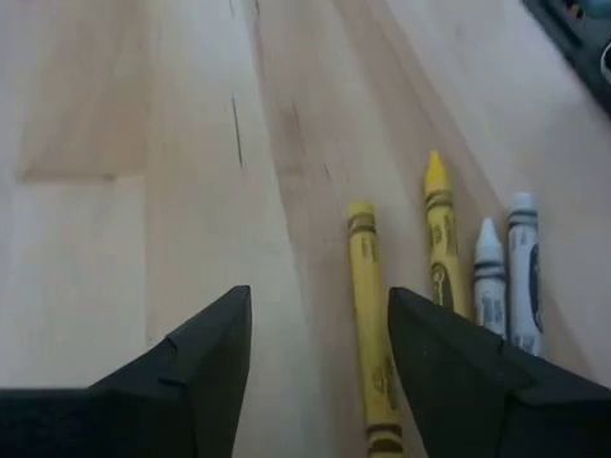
In this image, would the yellow crayon at pixel x=383, y=424 be right or left of the white crayon at pixel x=490, y=271?
left
Which way, up or down in the image, would the white crayon at pixel x=490, y=271 have to slide to end up at the yellow crayon at pixel x=383, y=424?
down
In the direction the gripper is pointing, would moving 30 millimeters take the fingertips beyond the white crayon at pixel x=490, y=271?
yes
